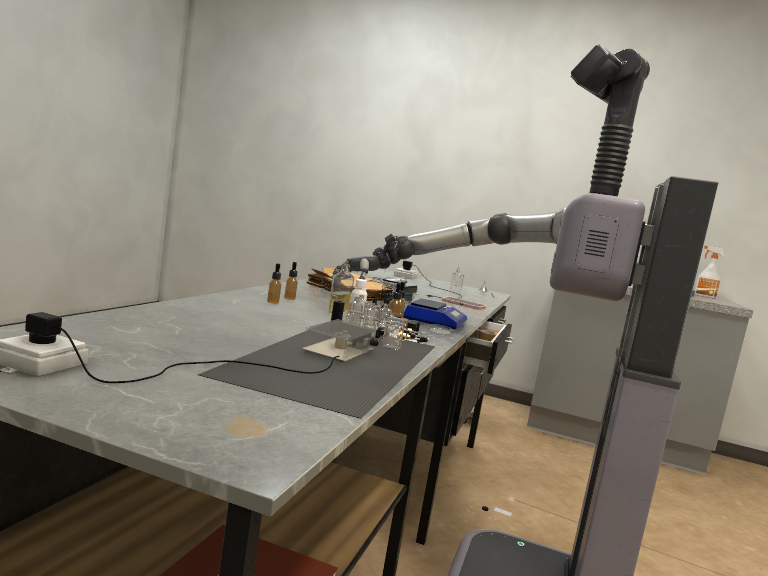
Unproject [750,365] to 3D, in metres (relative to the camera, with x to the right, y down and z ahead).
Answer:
(2.022, 0.428, 3.213)

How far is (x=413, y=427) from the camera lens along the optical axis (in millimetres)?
1463

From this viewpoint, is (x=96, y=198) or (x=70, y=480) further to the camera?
(x=96, y=198)

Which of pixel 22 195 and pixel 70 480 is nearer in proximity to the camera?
pixel 70 480

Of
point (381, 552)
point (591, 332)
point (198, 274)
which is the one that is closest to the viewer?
point (381, 552)

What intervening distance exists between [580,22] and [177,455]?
345.3 centimetres

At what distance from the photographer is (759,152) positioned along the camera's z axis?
311.4cm

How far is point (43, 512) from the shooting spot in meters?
1.13

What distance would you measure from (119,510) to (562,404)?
7.925 feet

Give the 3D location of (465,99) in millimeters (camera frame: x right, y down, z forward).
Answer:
(501, -1160, 3582)

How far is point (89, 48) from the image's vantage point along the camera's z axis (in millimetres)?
3432

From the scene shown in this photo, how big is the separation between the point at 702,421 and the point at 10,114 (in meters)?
3.87

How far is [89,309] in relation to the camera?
12.559 ft

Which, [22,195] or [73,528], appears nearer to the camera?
[73,528]

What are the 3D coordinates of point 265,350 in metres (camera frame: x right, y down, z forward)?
(-0.233, 0.123, 1.147)

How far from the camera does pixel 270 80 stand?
3.99 m

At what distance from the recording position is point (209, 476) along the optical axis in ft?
2.09

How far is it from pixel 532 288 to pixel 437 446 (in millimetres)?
1895

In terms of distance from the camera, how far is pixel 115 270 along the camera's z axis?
13.048ft

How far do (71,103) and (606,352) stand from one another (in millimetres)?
3303

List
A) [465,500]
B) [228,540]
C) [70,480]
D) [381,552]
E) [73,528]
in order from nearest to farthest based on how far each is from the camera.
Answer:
[228,540] < [73,528] < [70,480] < [381,552] < [465,500]

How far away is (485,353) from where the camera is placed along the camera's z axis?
1.85 meters

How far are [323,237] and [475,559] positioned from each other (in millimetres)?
2777
